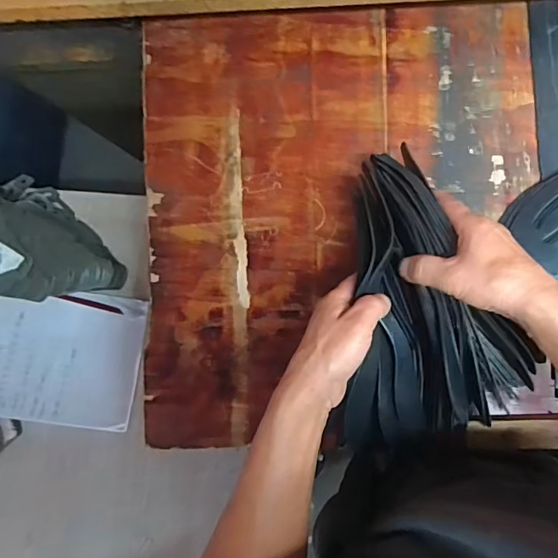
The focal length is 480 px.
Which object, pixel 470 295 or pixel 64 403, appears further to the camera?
pixel 64 403

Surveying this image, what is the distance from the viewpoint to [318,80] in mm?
582

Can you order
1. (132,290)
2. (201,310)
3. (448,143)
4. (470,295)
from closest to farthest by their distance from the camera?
(470,295) < (448,143) < (201,310) < (132,290)

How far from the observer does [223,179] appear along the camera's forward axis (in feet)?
1.972

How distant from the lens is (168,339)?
60.1 cm

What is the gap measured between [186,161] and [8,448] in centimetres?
50.7

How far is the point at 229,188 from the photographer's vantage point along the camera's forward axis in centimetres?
59.9

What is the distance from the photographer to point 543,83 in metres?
0.509

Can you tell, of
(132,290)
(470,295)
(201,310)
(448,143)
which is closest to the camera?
(470,295)

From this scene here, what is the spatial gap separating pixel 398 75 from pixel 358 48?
6.1 centimetres

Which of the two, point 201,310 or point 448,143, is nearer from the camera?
point 448,143

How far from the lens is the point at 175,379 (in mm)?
591

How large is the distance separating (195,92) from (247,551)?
498 mm

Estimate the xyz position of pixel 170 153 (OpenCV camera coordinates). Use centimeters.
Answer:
(-11.7, -14.6, 61.8)

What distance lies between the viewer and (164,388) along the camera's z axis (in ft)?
1.957

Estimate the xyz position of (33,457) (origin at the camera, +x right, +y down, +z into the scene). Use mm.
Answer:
(-340, 265, 779)

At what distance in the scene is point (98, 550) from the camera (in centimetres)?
74.6

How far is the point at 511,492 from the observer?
1.205 feet

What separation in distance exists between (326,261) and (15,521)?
1.996 feet

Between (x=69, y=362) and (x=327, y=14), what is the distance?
59.5 cm

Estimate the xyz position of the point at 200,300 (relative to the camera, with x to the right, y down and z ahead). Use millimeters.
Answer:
(-82, 28, 596)

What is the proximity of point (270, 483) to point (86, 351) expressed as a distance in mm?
470

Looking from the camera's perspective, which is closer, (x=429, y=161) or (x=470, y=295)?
(x=470, y=295)
